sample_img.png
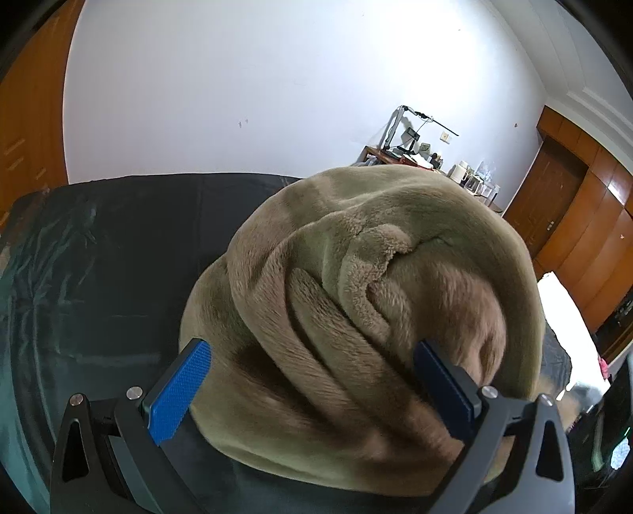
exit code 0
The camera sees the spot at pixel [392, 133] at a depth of 1604 mm.
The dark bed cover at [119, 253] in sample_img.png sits 219 mm from the camera.
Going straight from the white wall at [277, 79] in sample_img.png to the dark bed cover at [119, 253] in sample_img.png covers 1444 mm.
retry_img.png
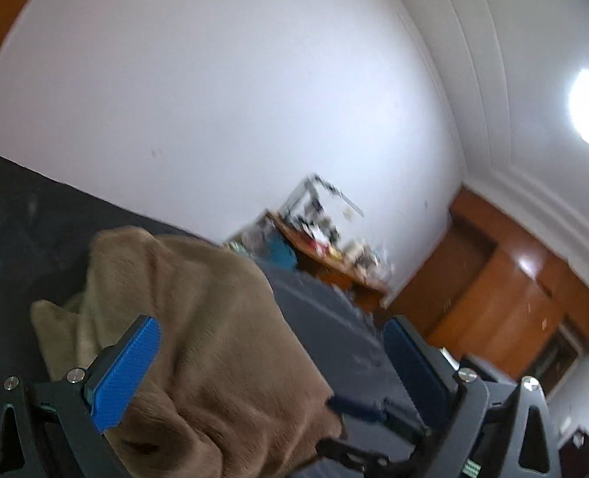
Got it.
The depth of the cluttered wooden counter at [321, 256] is 1889 mm.
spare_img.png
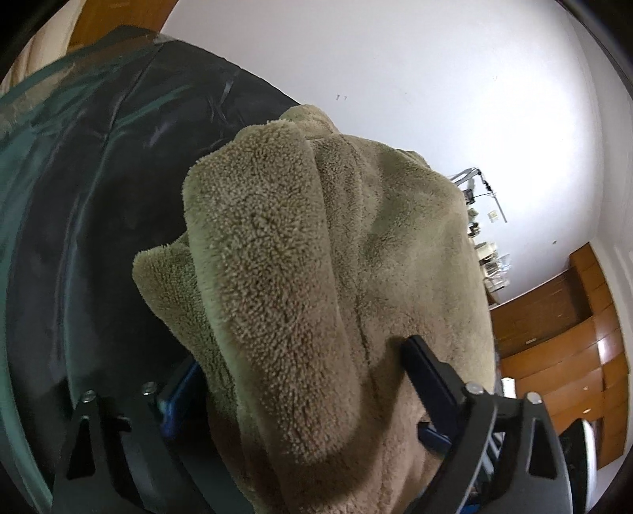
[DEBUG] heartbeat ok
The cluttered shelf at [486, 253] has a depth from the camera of 2097 mm.
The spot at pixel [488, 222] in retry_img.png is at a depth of 3141 mm.
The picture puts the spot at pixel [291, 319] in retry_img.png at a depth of 522 mm.
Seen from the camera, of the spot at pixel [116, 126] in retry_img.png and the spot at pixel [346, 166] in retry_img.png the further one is the spot at pixel [346, 166] in retry_img.png.
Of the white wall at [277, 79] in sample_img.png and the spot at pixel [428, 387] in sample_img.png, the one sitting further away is the white wall at [277, 79] in sample_img.png.
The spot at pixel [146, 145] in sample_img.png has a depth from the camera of 1124 mm.
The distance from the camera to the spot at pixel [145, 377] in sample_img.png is 148 mm.
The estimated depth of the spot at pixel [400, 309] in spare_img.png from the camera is 116 mm.
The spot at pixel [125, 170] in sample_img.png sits 1162 mm from the camera.
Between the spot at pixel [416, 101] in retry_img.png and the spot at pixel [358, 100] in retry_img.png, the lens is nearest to the spot at pixel [358, 100] in retry_img.png.
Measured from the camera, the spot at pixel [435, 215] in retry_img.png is 3578 mm away.
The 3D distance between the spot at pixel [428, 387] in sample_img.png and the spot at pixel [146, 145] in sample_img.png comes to 1708 mm.
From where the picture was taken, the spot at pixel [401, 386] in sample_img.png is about 92 mm away.
